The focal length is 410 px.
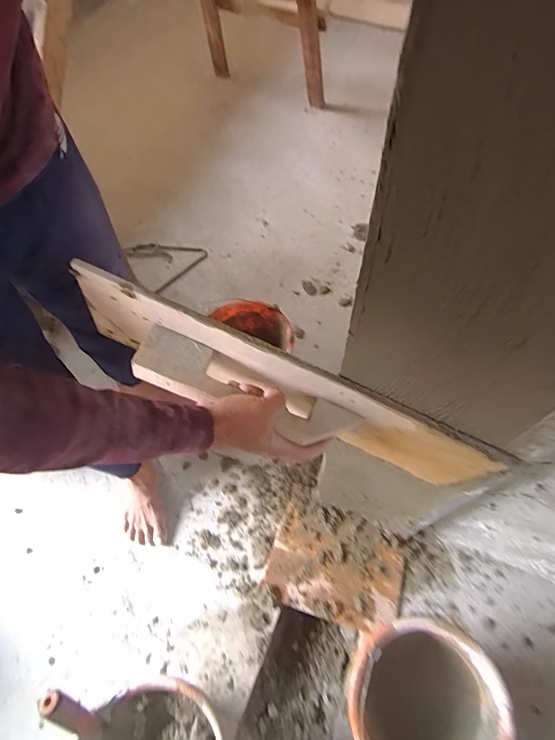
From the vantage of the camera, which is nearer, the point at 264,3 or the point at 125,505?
the point at 125,505

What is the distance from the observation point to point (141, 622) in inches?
33.93

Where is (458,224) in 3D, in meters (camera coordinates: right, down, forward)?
(0.101, -0.082, 0.230)

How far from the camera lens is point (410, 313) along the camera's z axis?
12.32 inches

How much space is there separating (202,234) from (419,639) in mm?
1279

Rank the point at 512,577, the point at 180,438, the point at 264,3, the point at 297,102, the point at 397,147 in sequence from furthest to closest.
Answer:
1. the point at 297,102
2. the point at 264,3
3. the point at 512,577
4. the point at 180,438
5. the point at 397,147

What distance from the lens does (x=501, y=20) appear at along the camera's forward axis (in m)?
0.154

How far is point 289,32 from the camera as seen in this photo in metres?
1.658

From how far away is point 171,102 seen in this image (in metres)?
1.798

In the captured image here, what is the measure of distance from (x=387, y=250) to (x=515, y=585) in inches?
36.86

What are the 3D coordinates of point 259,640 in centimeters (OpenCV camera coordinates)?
(-3.6, 55.0, 83.6)

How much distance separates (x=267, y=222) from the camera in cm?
142.0

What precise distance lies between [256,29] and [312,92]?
0.387 metres

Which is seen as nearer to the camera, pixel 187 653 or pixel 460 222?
pixel 460 222

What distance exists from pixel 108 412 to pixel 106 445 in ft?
0.097

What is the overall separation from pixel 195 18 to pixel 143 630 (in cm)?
242.3

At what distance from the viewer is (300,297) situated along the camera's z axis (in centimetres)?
127.3

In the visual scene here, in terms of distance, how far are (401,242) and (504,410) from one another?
0.668 ft

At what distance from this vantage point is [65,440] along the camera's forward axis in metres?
0.338

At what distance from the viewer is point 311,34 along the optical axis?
1.457m

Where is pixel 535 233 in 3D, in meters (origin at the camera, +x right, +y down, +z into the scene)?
(0.136, -0.072, 0.218)

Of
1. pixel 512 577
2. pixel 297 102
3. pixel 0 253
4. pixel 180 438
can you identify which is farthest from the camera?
pixel 297 102
